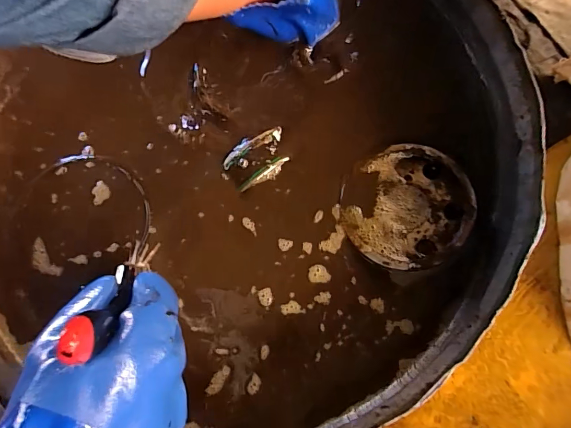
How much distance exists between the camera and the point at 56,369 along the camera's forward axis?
0.214m

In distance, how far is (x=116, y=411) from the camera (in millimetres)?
210

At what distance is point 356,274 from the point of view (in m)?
0.368

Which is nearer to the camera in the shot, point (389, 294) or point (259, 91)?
point (389, 294)

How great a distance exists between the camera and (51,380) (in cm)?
21.0

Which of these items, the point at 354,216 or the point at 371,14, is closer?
the point at 354,216

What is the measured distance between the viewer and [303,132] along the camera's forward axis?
1.309 ft

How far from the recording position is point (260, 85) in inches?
16.23

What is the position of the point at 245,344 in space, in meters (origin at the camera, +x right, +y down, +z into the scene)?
(-0.036, 0.118, 0.355)

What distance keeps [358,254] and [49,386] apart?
0.853ft

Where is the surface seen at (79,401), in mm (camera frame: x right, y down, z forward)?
(-107, 98, 204)

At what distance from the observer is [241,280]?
0.366 meters

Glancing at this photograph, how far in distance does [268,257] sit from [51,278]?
0.203 meters

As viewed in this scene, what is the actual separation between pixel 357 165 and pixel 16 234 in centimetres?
33.5

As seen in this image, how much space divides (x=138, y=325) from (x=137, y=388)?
0.037m

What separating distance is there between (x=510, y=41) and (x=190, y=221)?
0.335 m

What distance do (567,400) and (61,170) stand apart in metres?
0.760

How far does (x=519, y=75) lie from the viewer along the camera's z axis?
1.144 feet

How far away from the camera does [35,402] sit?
0.201m

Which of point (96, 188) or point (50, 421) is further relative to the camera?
point (96, 188)

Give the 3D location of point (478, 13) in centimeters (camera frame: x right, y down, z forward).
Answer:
(18.4, -19.1, 37.2)

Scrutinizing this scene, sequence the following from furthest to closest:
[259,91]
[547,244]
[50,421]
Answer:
[547,244] → [259,91] → [50,421]

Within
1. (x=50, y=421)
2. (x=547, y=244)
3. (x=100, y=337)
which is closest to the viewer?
(x=50, y=421)
